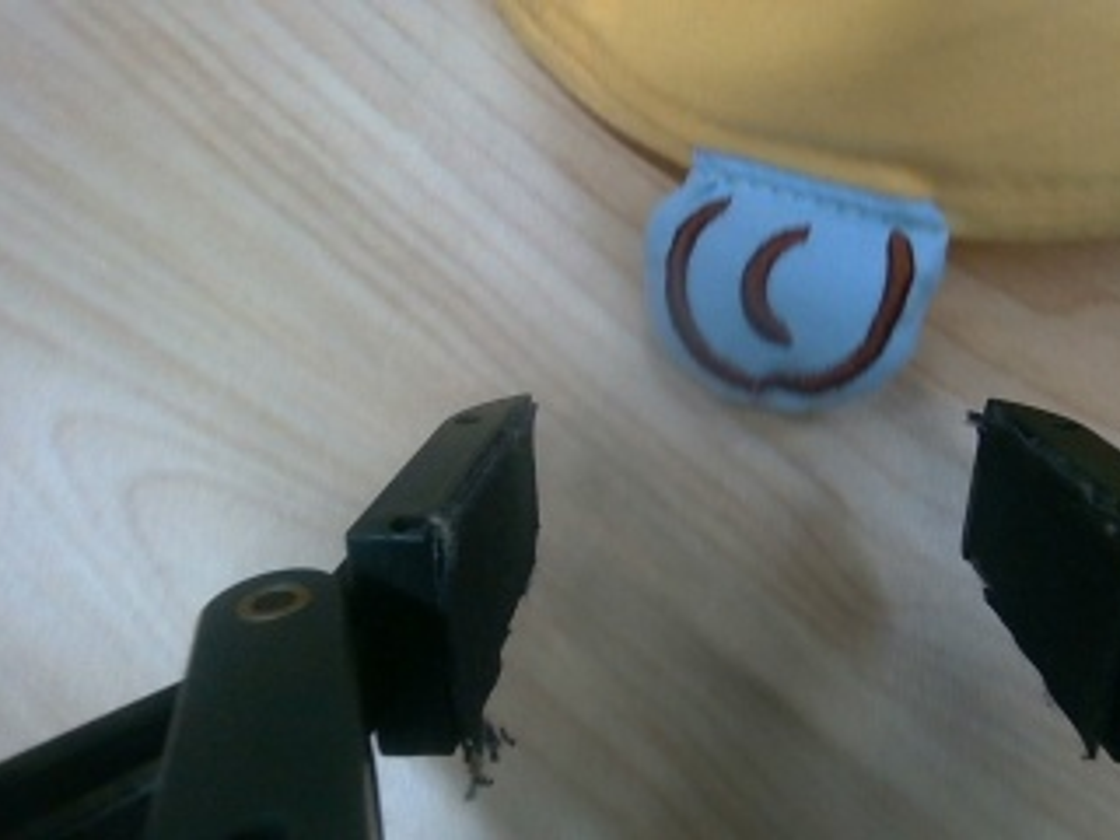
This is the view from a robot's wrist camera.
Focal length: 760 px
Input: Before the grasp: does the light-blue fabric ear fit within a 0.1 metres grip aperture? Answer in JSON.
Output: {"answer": true}
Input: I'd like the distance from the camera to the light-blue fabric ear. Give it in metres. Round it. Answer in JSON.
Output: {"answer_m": 0.11}
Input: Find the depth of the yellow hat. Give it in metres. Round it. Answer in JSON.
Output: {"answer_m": 0.10}
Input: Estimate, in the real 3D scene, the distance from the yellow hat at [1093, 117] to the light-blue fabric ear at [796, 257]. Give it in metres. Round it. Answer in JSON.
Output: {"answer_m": 0.04}
